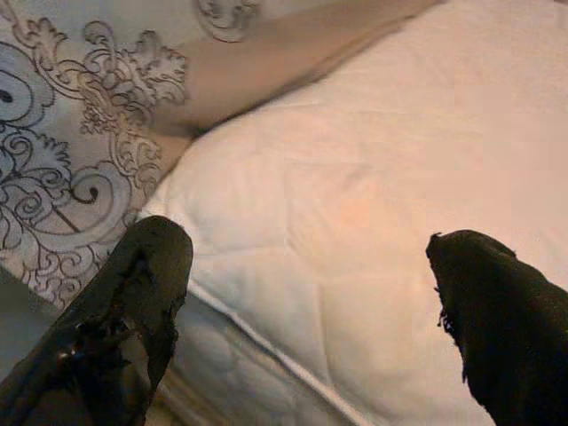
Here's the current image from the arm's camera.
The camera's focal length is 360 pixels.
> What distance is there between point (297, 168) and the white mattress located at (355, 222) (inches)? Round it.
Just about 3 in.
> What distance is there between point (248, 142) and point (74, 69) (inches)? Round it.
Just about 7 in.
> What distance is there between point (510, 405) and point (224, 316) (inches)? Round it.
Just about 11 in.
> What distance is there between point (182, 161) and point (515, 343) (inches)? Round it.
Just about 13 in.
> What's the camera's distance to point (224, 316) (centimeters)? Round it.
Somewhere near 32 cm.
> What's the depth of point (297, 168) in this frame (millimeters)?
It's 373 mm away.
